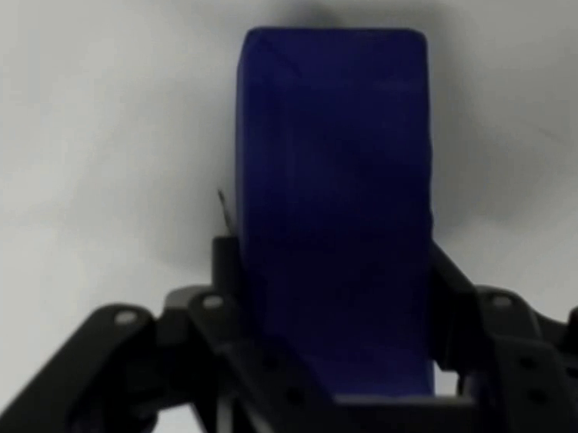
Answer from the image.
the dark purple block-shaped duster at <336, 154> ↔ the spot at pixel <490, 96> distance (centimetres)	7.6
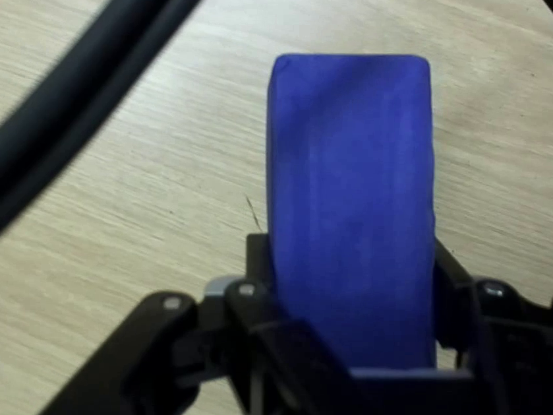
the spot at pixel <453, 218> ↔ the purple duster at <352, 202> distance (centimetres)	16.6
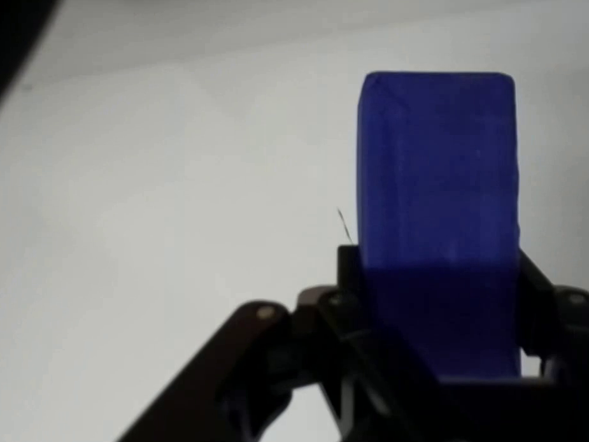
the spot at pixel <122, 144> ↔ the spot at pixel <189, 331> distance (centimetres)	27.6
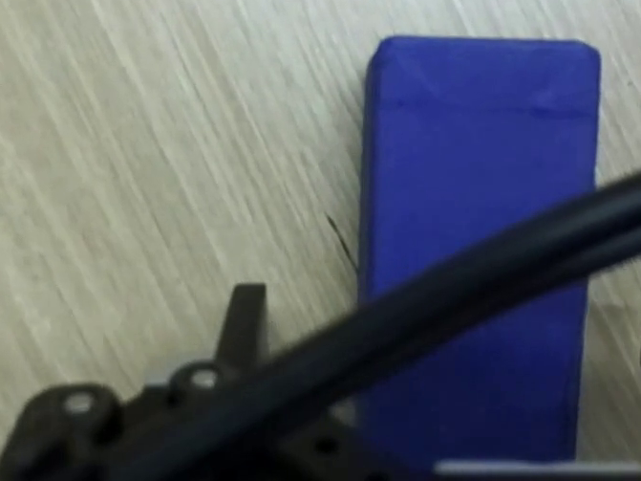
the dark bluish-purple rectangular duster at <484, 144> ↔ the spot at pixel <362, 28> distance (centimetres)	4.7
